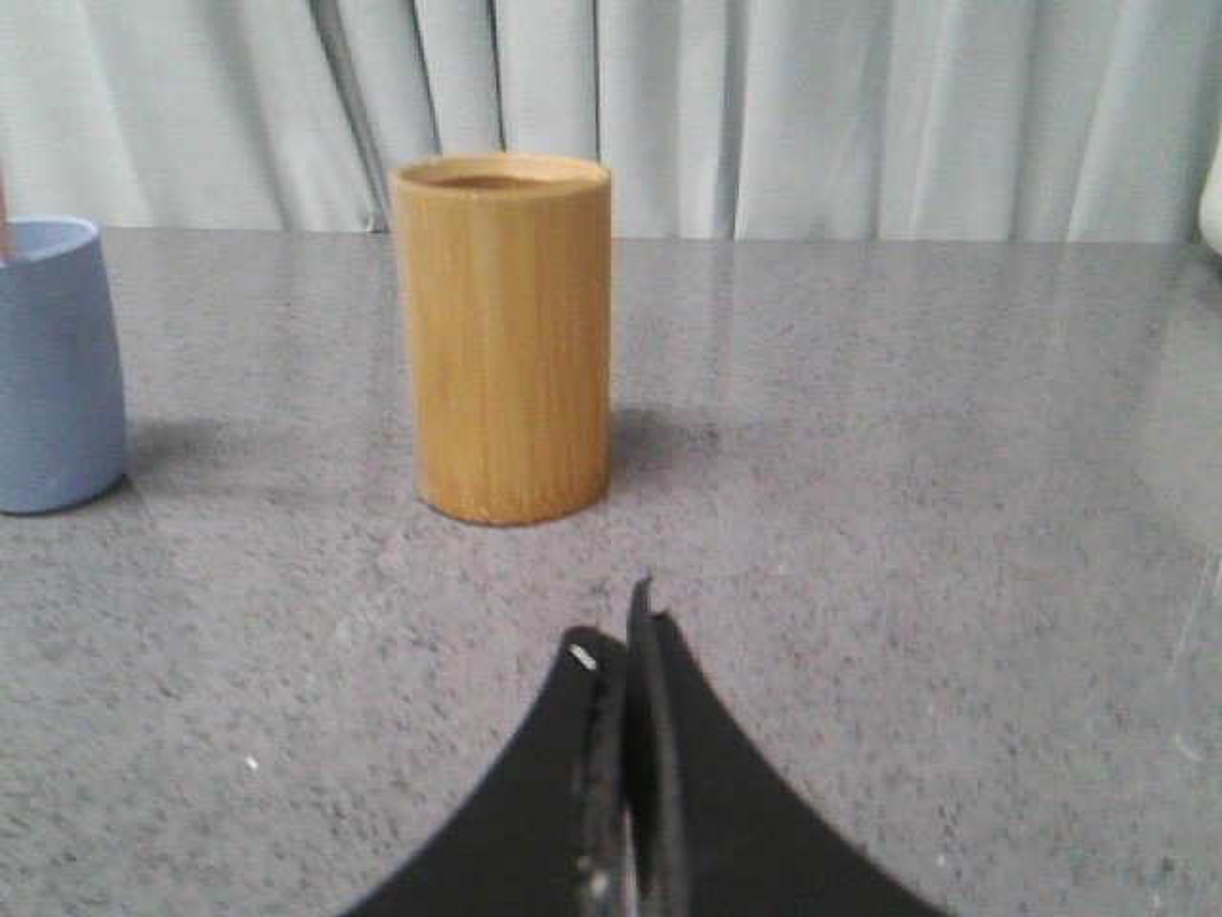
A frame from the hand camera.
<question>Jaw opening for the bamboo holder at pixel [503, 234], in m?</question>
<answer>From the image, the width of the bamboo holder at pixel [503, 234] is estimated at 0.075 m.</answer>
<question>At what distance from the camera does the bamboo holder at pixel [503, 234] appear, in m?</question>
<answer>The estimated depth of the bamboo holder at pixel [503, 234] from the camera is 0.314 m.</answer>
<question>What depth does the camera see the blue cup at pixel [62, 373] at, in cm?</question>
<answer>Looking through the camera, the blue cup at pixel [62, 373] is about 35.8 cm away.</answer>
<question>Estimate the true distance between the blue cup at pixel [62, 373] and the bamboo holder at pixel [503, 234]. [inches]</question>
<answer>Measured point to point, the blue cup at pixel [62, 373] and the bamboo holder at pixel [503, 234] are 7.2 in apart.</answer>
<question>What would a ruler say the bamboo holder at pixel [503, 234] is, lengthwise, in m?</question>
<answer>The length of the bamboo holder at pixel [503, 234] is about 0.147 m.</answer>
